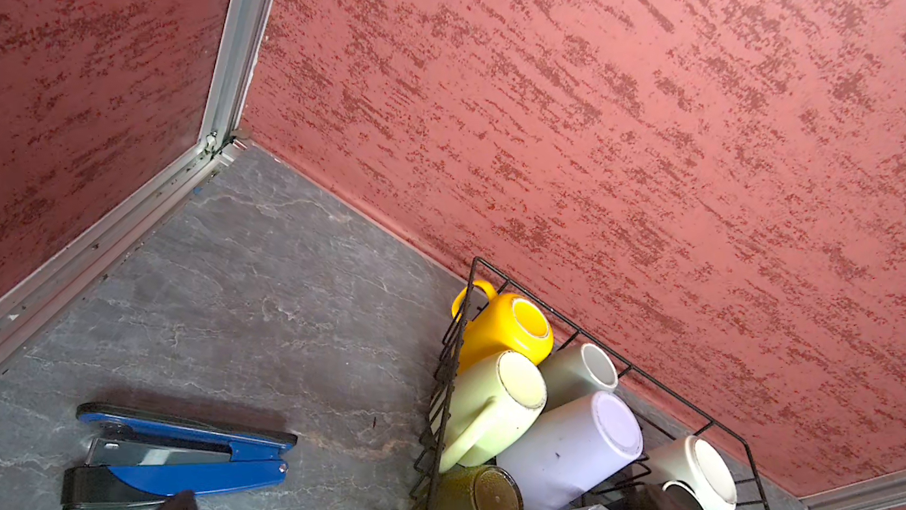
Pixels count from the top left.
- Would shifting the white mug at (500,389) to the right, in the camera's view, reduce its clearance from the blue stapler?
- no
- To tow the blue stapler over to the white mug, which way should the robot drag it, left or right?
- right
